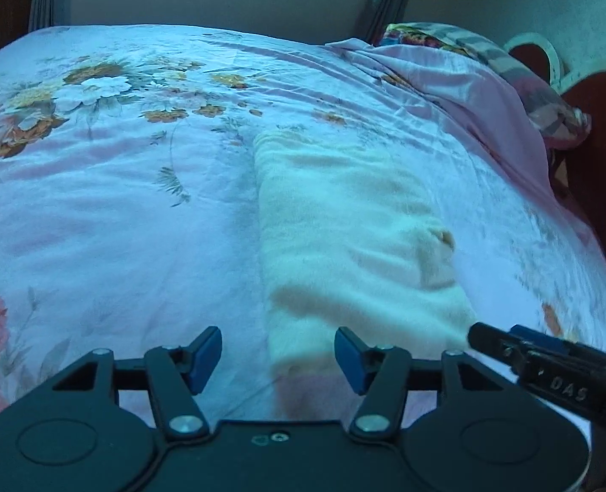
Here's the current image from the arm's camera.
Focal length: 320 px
**Question:** From the camera, how far is the spot at column 158, row 156? In mm, please. Roughly is fine. Digits only.
**Answer:** 298

**Question:** Where along the depth axis is the cream-white garment @ column 343, row 242, counting from the camera? In mm, please. Roughly is fine. Digits only.
**Answer:** 251

**Question:** Tell me the depth offset from the floral bed sheet @ column 118, row 208 to the spot at column 422, row 102. In mm, please. Roughly is fine. Digits only.
**Answer:** 472

**Question:** How far back from the lens is the spot at column 122, row 112? In mm, please. Roughly is fine. Digits only.
**Answer:** 344

**Question:** At what distance from the camera does the spot at column 306, row 54 appear? In mm, please. Roughly is fine. Digits only.
**Answer:** 771

**Question:** Determine the distance from the cream-white garment @ column 343, row 242 to the floral bed sheet @ column 118, row 208. In mm, please. Roughly is fine. Digits only.
**Answer:** 191

**Question:** If I'm looking through this camera, how far away is the spot at column 517, row 449? In mm, please. Roughly is fine. Digits only.
**Answer:** 44

